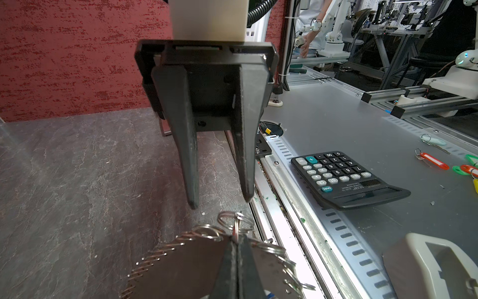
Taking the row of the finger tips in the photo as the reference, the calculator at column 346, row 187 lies above it.
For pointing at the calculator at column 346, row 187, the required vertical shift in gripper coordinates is down.
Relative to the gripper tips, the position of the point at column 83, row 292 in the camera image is lower.
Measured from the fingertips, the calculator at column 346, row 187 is 24.8 centimetres away.
